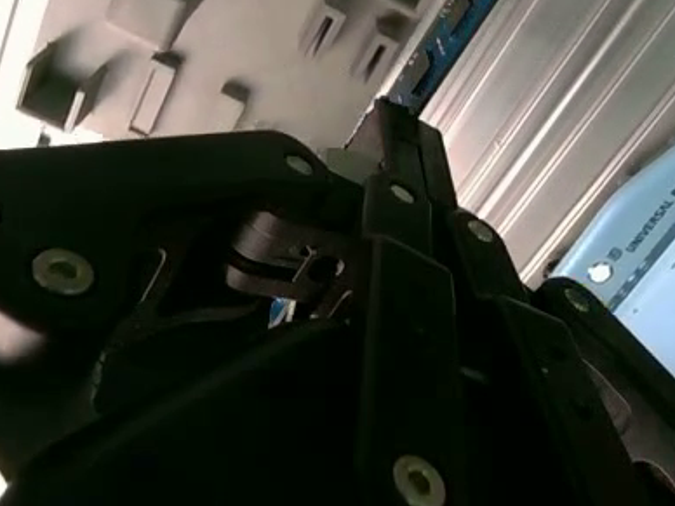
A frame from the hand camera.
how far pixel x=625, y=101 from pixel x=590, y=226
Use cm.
8.7 cm

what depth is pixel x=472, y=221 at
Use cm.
13.1 cm

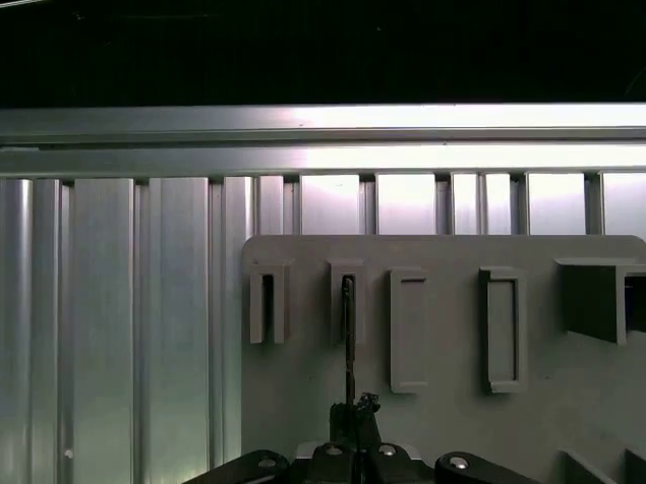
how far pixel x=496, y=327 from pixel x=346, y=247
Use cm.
8.3 cm

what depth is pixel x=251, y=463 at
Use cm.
10.3 cm

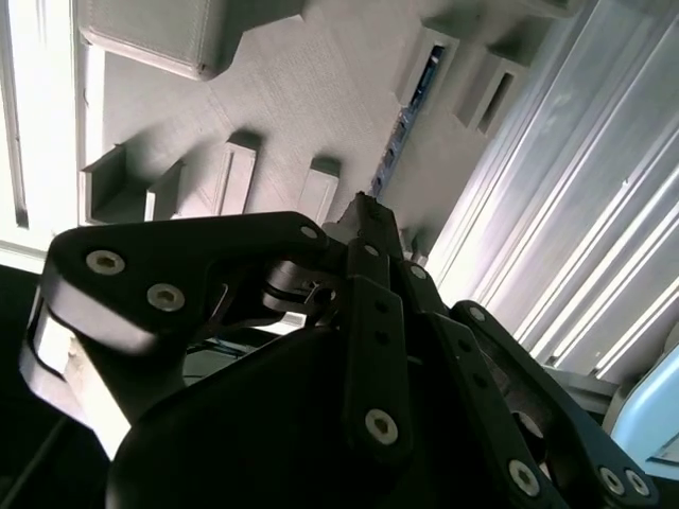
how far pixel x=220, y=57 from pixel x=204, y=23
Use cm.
0.8 cm

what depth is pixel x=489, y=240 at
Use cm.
27.0 cm

